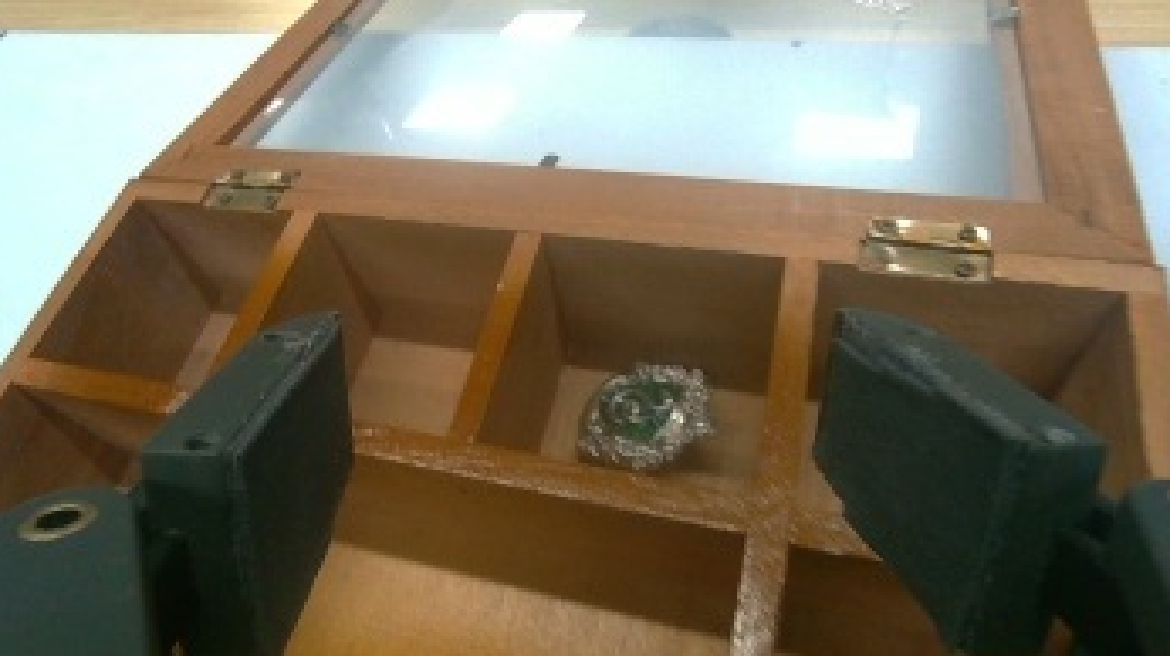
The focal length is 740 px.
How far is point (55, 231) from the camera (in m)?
0.293
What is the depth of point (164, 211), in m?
0.217
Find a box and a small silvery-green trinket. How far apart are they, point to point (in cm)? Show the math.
Box: pixel (495, 627), depth ≈ 18.1 cm
Small silvery-green trinket: pixel (644, 414), depth ≈ 18.8 cm
Gap in the image plane ≈ 6.4 cm
Depth gap = 18.8 − 18.1 = 0.7 cm
Distance = √(gap in the image plane² + depth gap²) = √(6.4² + 0.7²) = 6.4 cm
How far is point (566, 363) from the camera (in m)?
0.211
